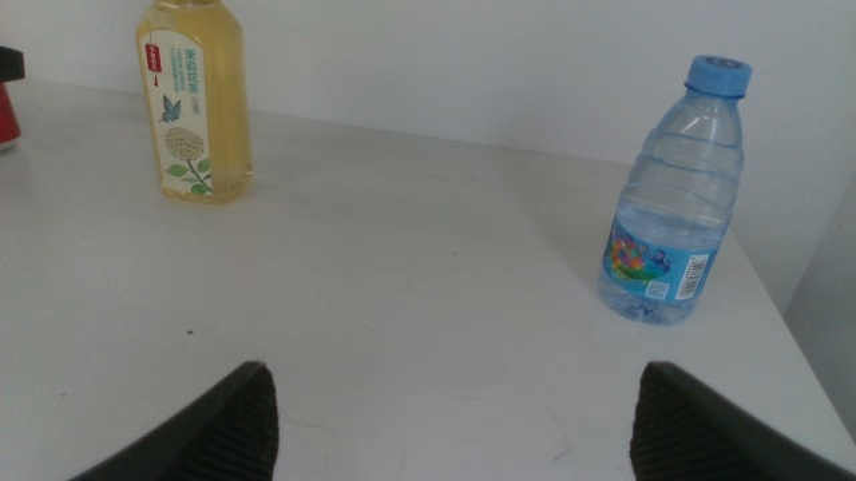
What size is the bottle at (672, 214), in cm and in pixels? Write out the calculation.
Real span ≈ 16.5 cm
Edge pixels: (637, 319), (724, 59)
Span in pixels = √((724 − 637)² + (319 − 59)²) = 274 px
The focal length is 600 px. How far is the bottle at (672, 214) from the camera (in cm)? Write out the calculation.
Distance = focal length × real span / span in pixels = 600 × 16.5 / 274 = 36.1 cm
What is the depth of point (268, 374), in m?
0.110
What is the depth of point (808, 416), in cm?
34.0
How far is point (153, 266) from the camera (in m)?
0.402
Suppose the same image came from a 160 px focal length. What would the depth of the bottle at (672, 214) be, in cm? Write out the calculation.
Distance = focal length × real span / span in pixels = 160 × 16.5 / 274 = 9.6 cm
